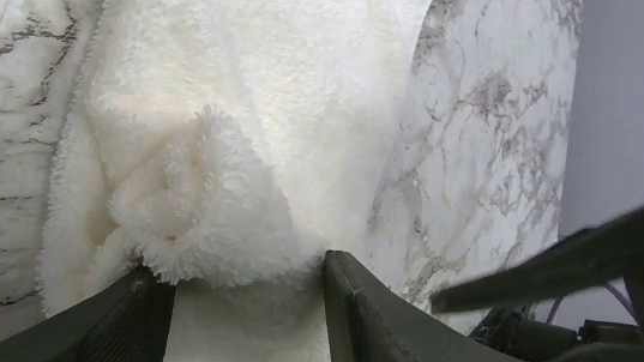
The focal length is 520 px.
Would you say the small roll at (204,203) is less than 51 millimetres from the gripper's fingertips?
yep
